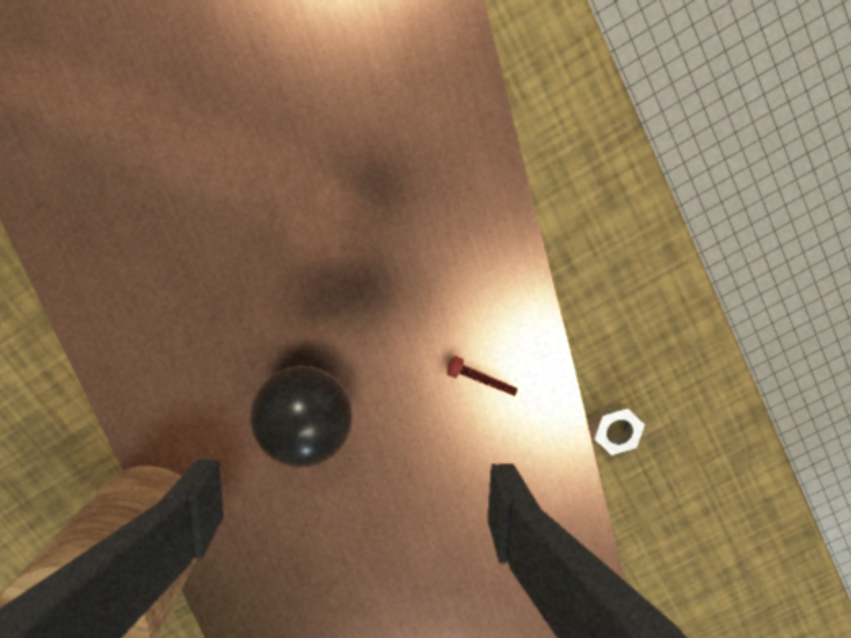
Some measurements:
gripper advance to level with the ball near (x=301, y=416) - 76 mm.
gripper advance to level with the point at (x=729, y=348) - 123 mm.
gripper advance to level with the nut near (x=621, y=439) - 116 mm.
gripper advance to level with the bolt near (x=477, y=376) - 112 mm.
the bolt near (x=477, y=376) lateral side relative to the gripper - Right.
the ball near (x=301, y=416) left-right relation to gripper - Left.
